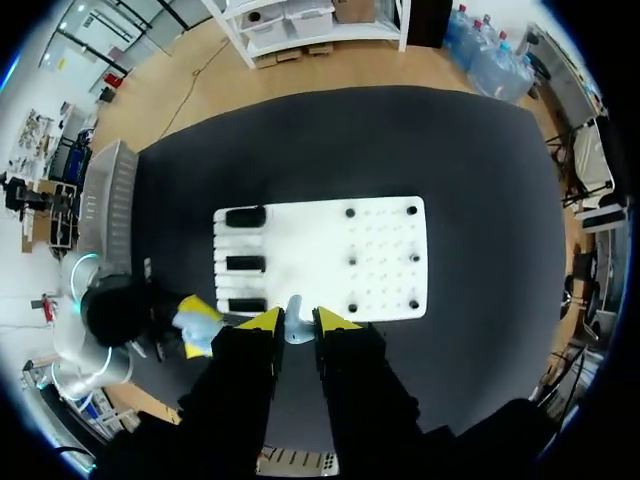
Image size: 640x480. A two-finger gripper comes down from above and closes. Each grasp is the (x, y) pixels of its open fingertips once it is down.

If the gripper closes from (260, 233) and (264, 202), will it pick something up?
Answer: Yes

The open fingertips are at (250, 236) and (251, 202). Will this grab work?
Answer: Yes

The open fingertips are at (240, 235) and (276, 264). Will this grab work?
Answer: No

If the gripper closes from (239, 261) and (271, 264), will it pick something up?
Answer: No

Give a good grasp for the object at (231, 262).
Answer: [[249, 247], [249, 277]]

